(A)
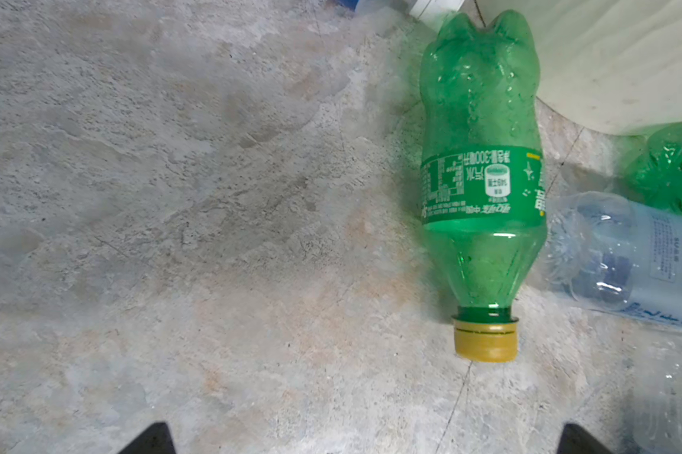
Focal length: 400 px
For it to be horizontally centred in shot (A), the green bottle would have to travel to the left.
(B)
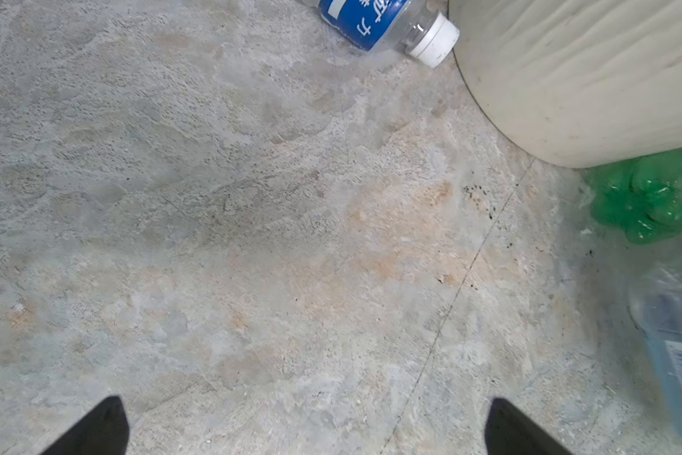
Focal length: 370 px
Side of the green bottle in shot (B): right.
